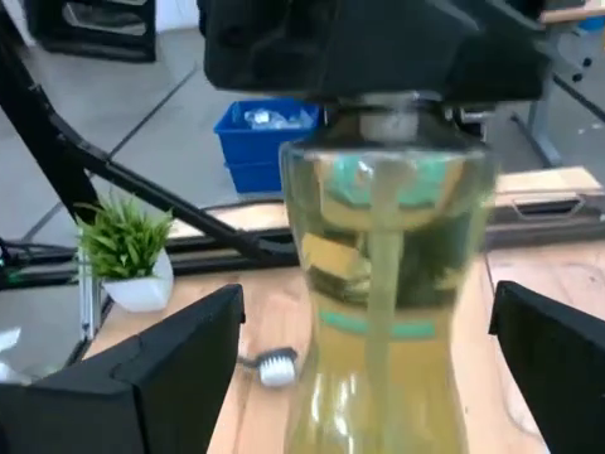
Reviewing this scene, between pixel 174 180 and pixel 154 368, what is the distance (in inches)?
105.36

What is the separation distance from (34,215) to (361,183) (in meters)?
3.065

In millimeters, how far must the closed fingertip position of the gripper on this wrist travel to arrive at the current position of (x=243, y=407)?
380

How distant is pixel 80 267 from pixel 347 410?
565 millimetres

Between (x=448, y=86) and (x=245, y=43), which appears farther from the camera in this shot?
(x=245, y=43)

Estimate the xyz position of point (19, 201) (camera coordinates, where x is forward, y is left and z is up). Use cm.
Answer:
(281.5, 189.6, 17.4)

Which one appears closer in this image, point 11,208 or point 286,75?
point 286,75

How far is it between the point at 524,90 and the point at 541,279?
487 millimetres

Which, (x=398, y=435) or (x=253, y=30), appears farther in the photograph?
(x=253, y=30)

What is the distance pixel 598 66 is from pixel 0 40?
3898mm

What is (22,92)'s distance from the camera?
0.469 metres

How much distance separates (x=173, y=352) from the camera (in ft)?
0.227

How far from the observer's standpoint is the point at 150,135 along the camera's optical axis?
130.36 inches

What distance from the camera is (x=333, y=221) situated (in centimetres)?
9.7

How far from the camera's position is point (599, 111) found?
248.5 centimetres

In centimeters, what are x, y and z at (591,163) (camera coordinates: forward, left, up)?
(208.2, -156.4, 34.4)

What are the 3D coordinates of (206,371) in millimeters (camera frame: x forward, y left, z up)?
(82, 19, -29)

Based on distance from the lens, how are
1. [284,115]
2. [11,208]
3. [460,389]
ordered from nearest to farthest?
[460,389] → [284,115] → [11,208]

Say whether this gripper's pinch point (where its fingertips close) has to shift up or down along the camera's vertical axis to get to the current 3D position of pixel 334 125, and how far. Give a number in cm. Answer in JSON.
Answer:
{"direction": "up", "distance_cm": 4.5}

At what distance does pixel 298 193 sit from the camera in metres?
0.105

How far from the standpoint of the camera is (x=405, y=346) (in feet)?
0.312

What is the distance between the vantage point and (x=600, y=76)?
2.929 m

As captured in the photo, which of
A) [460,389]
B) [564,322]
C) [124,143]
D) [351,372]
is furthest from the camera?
[124,143]

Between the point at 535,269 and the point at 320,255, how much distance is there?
0.505m

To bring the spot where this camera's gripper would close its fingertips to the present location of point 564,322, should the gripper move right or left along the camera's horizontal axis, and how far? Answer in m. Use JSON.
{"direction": "right", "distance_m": 0.034}

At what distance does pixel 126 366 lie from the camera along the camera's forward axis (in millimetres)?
64

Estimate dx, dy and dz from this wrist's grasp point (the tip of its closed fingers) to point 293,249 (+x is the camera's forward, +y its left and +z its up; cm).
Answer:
(48.7, 2.9, -1.4)
